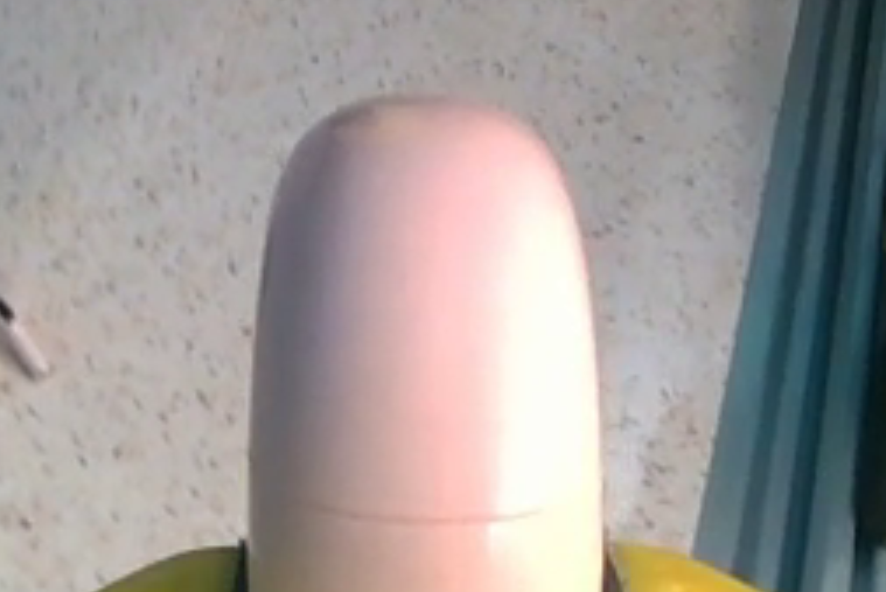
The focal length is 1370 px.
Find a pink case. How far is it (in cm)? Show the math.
Position in the image: (418, 422)
Endpoints: (250, 479), (600, 479)
Size in pixels = 600 - 250 = 350 px
Actual size ~ 1.9 cm
Distance from the camera = focal length * actual size / size in pixels = 1370 * 1.9 / 350 = 7.4 cm
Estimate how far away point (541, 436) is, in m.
0.071
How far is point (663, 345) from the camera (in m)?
0.441
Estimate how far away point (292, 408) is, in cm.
7.1
